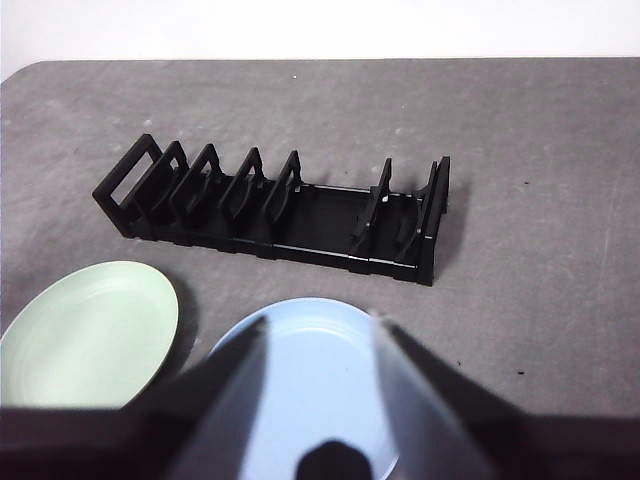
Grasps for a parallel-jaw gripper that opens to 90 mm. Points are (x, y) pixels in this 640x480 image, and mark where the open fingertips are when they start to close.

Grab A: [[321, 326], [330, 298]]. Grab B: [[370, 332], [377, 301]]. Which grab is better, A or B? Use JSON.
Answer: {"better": "A", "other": "finger_hits_object"}

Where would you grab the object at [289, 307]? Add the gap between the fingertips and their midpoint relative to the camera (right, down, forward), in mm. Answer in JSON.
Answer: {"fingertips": [[323, 333], [332, 292]], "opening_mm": 48, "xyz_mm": [0, 77, 466]}

